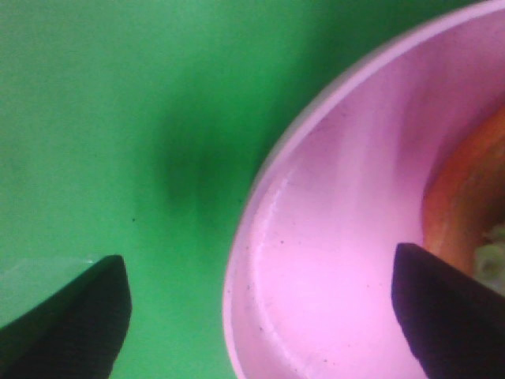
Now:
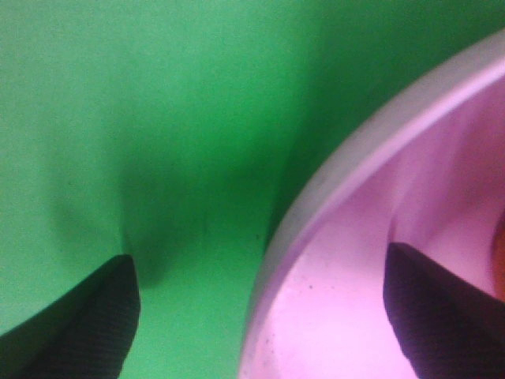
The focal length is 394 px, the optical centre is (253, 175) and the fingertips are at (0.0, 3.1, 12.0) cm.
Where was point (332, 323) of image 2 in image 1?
[301, 278]
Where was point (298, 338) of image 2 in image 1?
[274, 292]
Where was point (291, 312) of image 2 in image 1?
[268, 263]
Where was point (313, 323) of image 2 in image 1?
[286, 278]
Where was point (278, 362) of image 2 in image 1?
[258, 309]
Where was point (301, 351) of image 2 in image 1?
[277, 304]
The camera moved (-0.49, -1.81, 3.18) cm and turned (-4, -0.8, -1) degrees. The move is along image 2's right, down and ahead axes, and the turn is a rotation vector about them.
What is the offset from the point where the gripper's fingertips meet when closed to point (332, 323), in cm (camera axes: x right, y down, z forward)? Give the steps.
Match in image 1: (301, 278)
Lens distortion: small
Without the rotation = (301, 278) rotated by (4, 0.8, 1) degrees = (304, 250)
Shift in y = 250 - 323 = -73 px
Pixels from centre = 250 - 175 = 75 px
Depth = (focal length * move down - pixels from centre * move ahead) / shift = (394 * (-1.81) - 75 * 3.18) / (-73) = (-713.14 - 238.5) / (-73) = -951.64 / (-73) = 13.0 cm
Right of the camera = (x - centre x) * depth / focal length = (332 - 253) * 13.0 / 394 = 2.6 cm
Down from the camera = (y - centre y) * depth / focal length = (323 - 175) * 13.0 / 394 = 4.9 cm
Offset = (right, down, depth) - fingertips = (2.6, 4.9, 13.0) - (0.0, 3.1, 12.0) = (2.6, 1.8, 1.0) cm
Between the fingers? no
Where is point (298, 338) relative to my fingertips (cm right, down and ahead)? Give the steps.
Match in image 1: (274, 292)
Lens distortion: small
Without the rotation = (274, 292) rotated by (4, 0.8, 1) degrees = (277, 263)
Shift in y = 263 - 338 = -75 px
Pixels from centre = 263 - 175 = 88 px
Depth = (focal length * move down - pixels from centre * move ahead) / shift = (394 * (-1.81) - 88 * 3.18) / (-75) = (-713.14 - 279.84) / (-75) = -992.98 / (-75) = 13.2 cm
Right of the camera = (x - centre x) * depth / focal length = (298 - 253) * 13.2 / 394 = 1.5 cm
Down from the camera = (y - centre y) * depth / focal length = (338 - 175) * 13.2 / 394 = 5.5 cm
Offset = (right, down, depth) - fingertips = (1.5, 5.5, 13.2) - (0.0, 3.1, 12.0) = (1.5, 2.4, 1.2) cm
Between the fingers? no
